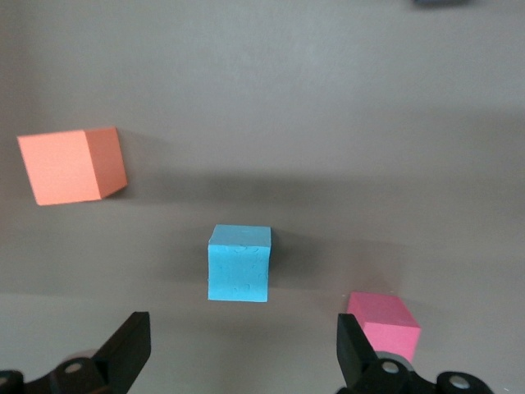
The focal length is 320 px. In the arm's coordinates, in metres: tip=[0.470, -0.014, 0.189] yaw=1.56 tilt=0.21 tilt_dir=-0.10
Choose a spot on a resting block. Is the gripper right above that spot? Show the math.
Resting block: pixel (238, 248)
Where the gripper would land: (258, 205)
Error right in the image ~ -0.018 m
Error up in the image ~ -0.023 m
Image right, in the arm's axes = (cos(yaw), sin(yaw)) = (cos(1.56), sin(1.56)) = (0.011, 1.000)
Image up, in the arm's axes = (-sin(yaw), cos(yaw)) = (-1.000, 0.011)
Move = error right * image right + error up * image up = -0.018 * (0.011, 1.000) + (-0.023) * (-1.000, 0.011) = (0.023, -0.018) m
New position = tip + move = (0.470, -0.014) + (0.023, -0.018) = (0.493, -0.032) m
Distance to move = sqrt(0.023**2 + (-0.018)**2) = 0.029 m
Lined up (within 0.02 m)? 0.029 >= 0.02, so no
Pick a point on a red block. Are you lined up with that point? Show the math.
Red block: pixel (390, 328)
Where the gripper would land: (258, 205)
Error right in the image ~ 0.134 m
Error up in the image ~ -0.115 m
Image right, in the arm's axes = (cos(yaw), sin(yaw)) = (cos(1.56), sin(1.56)) = (0.011, 1.000)
Image up, in the arm's axes = (-sin(yaw), cos(yaw)) = (-1.000, 0.011)
Move = error right * image right + error up * image up = 0.134 * (0.011, 1.000) + (-0.115) * (-1.000, 0.011) = (0.116, 0.133) m
New position = tip + move = (0.470, -0.014) + (0.116, 0.133) = (0.586, 0.119) m
Distance to move = sqrt(0.116**2 + 0.133**2) = 0.176 m
Lined up (within 0.02 m)? 0.176 >= 0.02, so no
